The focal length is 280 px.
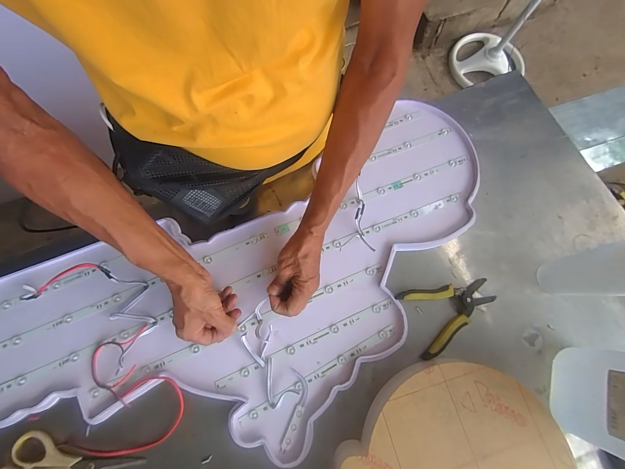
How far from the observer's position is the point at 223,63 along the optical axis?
248mm

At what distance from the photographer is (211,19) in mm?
211

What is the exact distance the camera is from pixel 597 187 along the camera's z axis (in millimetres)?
550

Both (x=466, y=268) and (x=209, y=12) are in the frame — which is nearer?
(x=209, y=12)

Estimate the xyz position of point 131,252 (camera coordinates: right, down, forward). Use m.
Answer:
(-0.221, 0.022, 0.348)

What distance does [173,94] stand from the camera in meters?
0.262

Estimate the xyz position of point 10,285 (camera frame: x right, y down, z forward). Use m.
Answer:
(-0.484, 0.081, 0.455)

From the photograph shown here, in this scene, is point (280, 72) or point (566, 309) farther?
point (566, 309)

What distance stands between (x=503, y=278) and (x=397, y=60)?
40.8 centimetres

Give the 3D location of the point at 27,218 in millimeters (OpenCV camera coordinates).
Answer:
(-1287, -72, 1282)

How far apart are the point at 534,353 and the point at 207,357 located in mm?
539

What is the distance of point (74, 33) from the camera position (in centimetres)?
20.2

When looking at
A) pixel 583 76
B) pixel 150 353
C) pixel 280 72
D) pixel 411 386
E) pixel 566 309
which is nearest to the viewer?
pixel 280 72

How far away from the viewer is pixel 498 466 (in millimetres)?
376

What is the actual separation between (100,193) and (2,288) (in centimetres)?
30.5

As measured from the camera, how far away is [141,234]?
0.357 m

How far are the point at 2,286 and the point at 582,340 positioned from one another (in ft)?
3.109

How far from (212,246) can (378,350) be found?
0.327 meters

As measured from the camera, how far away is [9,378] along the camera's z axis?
1.417 ft

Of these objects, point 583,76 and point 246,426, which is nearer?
point 246,426

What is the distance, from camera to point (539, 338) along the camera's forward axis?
18.74 inches

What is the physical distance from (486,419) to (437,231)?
0.287m

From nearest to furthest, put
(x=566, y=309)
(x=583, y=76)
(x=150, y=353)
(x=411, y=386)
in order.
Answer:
(x=411, y=386)
(x=150, y=353)
(x=566, y=309)
(x=583, y=76)
